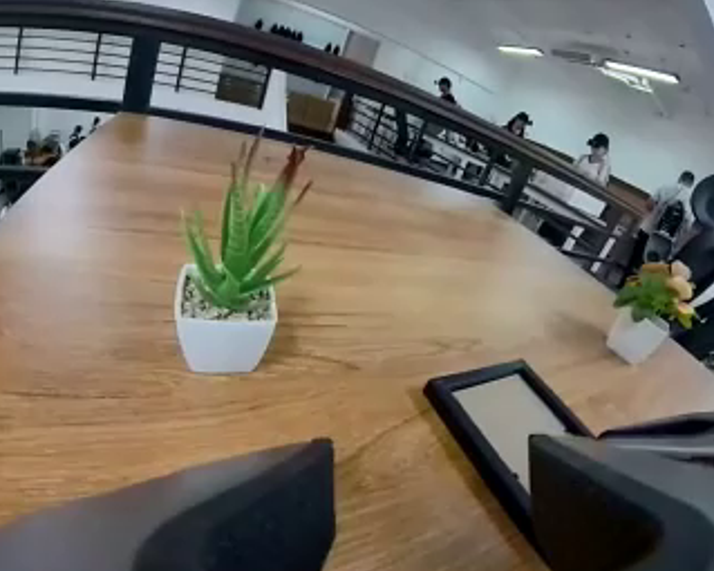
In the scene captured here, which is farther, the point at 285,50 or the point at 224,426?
the point at 285,50

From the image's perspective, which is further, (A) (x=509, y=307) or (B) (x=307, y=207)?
(B) (x=307, y=207)

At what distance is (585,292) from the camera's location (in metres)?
0.55

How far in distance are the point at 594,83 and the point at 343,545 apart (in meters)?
6.14

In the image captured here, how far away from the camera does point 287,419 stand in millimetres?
184

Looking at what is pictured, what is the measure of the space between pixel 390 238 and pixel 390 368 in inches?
9.72

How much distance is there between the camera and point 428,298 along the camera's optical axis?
34.5 centimetres

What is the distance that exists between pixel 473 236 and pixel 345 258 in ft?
1.07

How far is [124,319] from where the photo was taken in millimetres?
205

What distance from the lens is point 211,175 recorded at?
17.58 inches

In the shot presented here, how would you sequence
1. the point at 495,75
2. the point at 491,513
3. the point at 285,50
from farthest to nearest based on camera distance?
1. the point at 495,75
2. the point at 285,50
3. the point at 491,513

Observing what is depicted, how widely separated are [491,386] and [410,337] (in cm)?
7.8

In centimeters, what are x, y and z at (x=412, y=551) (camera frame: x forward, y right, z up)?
(13.6, 2.1, -12.7)

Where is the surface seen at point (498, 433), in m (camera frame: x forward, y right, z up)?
(0.203, 0.091, -0.101)

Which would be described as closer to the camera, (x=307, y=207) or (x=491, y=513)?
(x=491, y=513)

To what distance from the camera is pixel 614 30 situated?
9.617 ft

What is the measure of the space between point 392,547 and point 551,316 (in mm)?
375

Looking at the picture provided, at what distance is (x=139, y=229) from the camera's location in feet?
0.95

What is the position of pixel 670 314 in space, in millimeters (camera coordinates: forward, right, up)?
(310, 386, -40)

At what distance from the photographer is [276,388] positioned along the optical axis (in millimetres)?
200

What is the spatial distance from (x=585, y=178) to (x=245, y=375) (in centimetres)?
163.7

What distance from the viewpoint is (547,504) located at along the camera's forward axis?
70 mm

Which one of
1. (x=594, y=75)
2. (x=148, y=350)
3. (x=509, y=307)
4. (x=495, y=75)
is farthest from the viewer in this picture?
(x=495, y=75)
